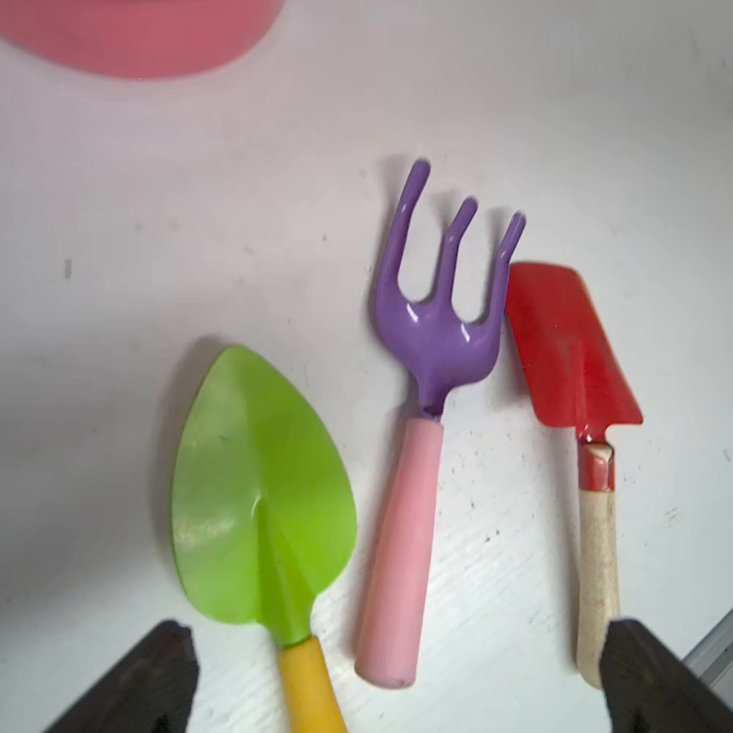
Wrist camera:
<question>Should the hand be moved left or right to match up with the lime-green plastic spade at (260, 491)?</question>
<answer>Left.</answer>
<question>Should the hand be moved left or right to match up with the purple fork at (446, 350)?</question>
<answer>Right.</answer>
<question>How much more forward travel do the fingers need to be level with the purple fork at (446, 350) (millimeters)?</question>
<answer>160 mm.</answer>
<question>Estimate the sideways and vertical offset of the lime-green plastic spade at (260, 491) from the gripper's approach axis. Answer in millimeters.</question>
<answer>58 mm to the left; 50 mm down.</answer>
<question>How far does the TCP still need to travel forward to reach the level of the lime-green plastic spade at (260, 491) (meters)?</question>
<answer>0.098 m.</answer>
